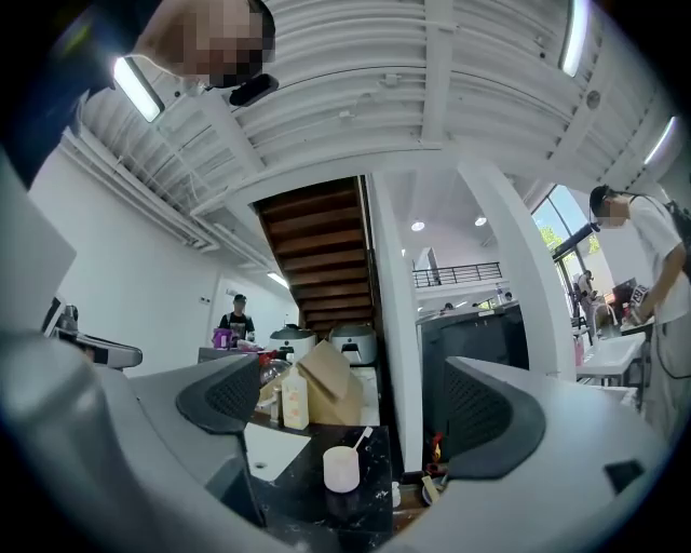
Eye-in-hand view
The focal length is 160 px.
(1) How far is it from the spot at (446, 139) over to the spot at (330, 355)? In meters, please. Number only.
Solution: 2.09
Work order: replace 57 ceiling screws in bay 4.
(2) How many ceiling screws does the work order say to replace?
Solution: 57 screws
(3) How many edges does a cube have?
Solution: 12 edges
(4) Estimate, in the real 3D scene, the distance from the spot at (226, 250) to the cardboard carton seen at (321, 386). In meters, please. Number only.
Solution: 3.07
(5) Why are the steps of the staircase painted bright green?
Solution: The steps aren't green; they are brown.
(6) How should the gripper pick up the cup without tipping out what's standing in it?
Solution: Grip its sides gently and keep it upright
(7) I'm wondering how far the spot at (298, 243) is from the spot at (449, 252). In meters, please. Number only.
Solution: 6.81
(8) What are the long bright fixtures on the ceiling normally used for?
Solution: Lighting the room
